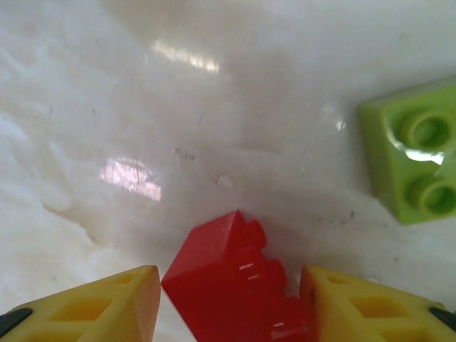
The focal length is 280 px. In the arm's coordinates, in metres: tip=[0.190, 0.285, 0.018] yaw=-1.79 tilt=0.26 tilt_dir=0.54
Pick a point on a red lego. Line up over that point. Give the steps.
Red lego: at (221, 284)
Spot straight below the gripper: (230, 279)
Offset right in the picture ≈ 0.001 m
Offset up in the picture ≈ 0.014 m
Picture right, in the arm's axes = (cos(yaw), sin(yaw)) = (cos(-1.79), sin(-1.79)) = (-0.217, -0.976)
Picture up, in the arm's axes = (-sin(yaw), cos(yaw)) = (0.976, -0.217)
Move = offset right · picture right + offset up · picture up = 0.001 · (-0.217, -0.976) + 0.014 · (0.976, -0.217) = (0.013, -0.004) m
Target = tip + move = (0.190, 0.285) + (0.013, -0.004) = (0.203, 0.281) m
Length of the move = √(0.013² + (-0.004)²) = 0.014 m
Lined up before the move (within 0.02 m)? 0.014 < 0.02, so yes
